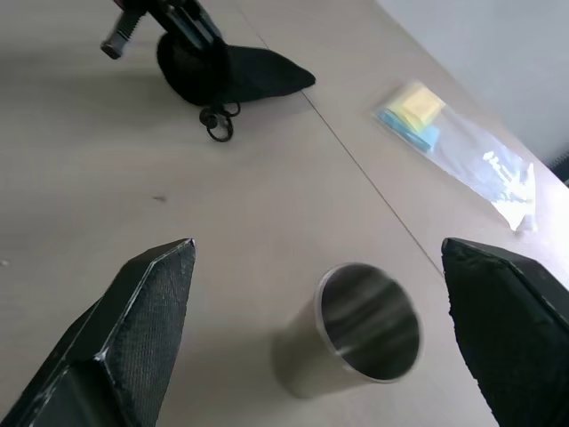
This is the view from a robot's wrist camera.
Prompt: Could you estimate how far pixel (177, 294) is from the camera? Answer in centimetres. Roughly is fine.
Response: 9

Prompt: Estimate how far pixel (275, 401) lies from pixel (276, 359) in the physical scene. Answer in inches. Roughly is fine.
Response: 1

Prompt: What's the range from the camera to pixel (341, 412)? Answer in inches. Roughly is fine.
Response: 8

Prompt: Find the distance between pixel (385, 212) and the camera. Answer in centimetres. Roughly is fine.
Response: 34

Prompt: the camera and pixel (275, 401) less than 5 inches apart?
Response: no

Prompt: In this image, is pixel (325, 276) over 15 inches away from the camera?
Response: no

